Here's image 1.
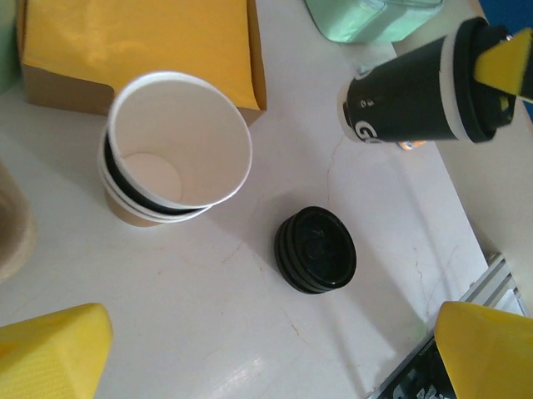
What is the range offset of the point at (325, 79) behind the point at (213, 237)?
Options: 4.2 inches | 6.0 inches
6.0 inches

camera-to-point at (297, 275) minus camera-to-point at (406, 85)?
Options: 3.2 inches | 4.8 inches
3.2 inches

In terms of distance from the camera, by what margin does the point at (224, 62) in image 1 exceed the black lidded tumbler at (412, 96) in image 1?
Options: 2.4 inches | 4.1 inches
4.1 inches

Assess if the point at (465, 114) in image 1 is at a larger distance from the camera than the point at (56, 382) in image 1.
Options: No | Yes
Yes

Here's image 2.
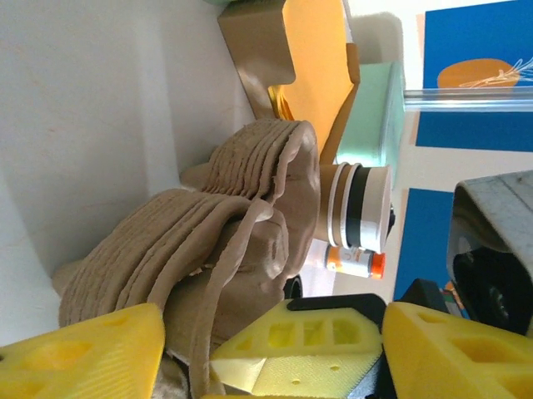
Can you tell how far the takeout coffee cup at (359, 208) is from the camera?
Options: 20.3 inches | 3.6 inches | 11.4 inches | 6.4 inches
11.4 inches

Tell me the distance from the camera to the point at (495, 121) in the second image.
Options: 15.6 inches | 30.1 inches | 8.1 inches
30.1 inches

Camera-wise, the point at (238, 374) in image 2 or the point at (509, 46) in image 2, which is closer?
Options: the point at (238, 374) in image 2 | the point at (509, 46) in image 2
the point at (238, 374) in image 2

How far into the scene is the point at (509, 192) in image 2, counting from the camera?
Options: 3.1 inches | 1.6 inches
3.1 inches

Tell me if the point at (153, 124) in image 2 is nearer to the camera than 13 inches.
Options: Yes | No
Yes

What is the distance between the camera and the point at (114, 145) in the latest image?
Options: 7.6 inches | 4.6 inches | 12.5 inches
7.6 inches

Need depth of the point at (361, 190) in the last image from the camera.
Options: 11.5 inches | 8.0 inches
11.5 inches

